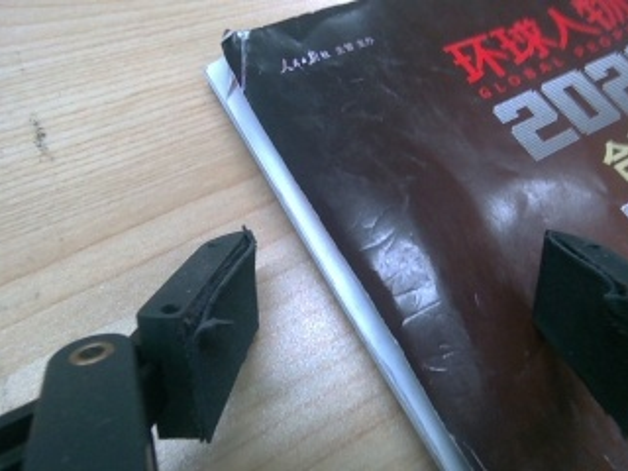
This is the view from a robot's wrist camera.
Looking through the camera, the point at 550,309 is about 8 cm away.
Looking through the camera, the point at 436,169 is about 10 cm away.
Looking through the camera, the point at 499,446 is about 8 cm away.
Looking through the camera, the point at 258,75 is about 11 cm away.
